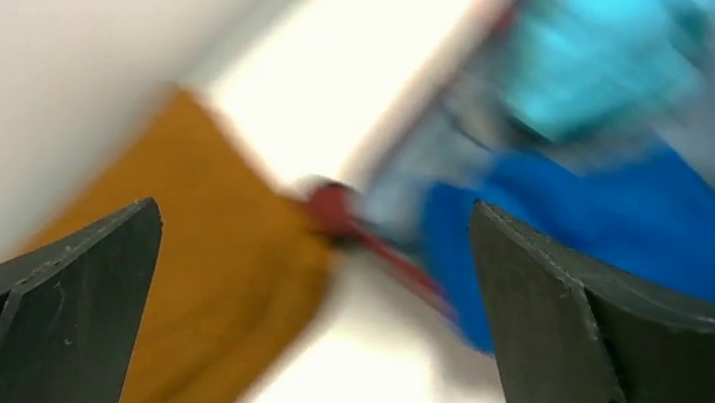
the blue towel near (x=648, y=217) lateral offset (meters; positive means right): 0.188
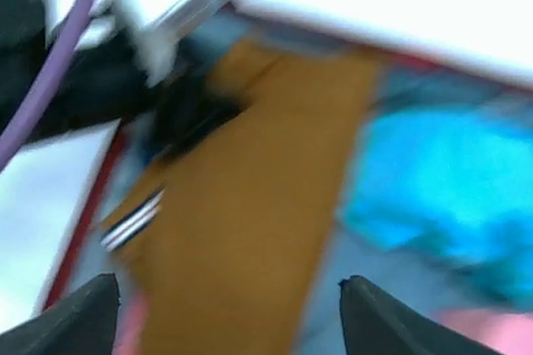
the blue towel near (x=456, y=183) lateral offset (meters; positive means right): 0.156
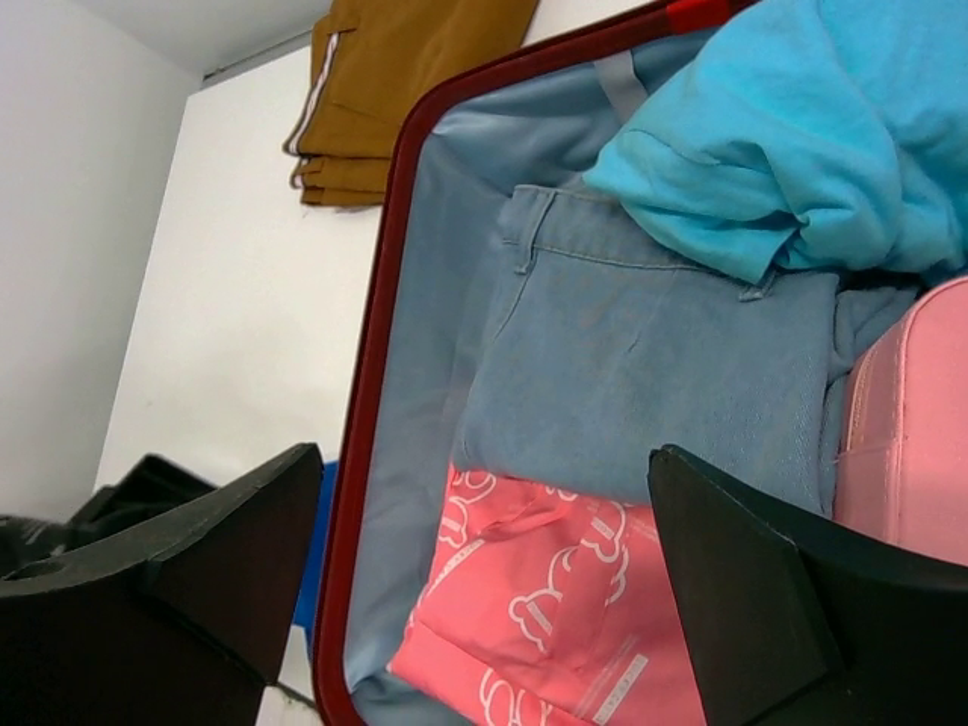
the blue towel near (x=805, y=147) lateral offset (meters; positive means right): 0.122
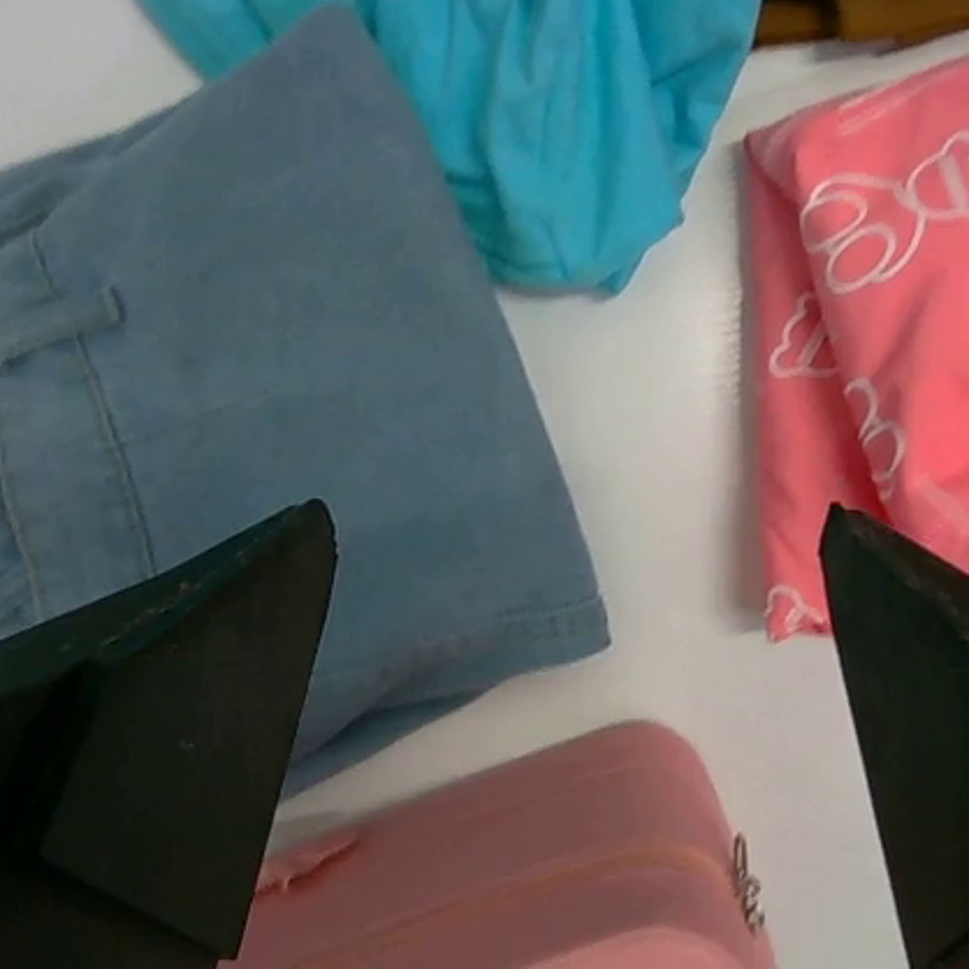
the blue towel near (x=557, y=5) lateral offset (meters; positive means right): -0.011
